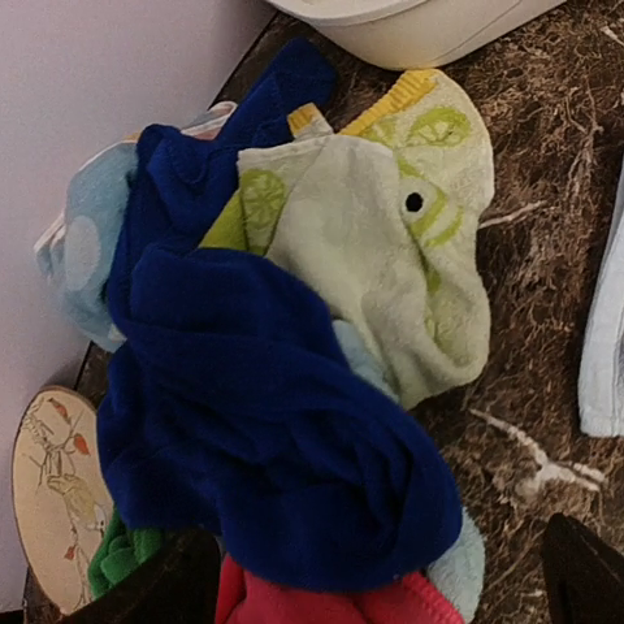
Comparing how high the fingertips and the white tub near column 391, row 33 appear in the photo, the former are lower.
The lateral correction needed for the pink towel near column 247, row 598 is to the left.
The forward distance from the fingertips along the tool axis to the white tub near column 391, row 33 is 180 mm.
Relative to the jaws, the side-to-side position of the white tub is 7 mm right.
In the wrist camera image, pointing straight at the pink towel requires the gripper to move down.
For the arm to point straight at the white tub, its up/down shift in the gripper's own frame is 139 mm up.
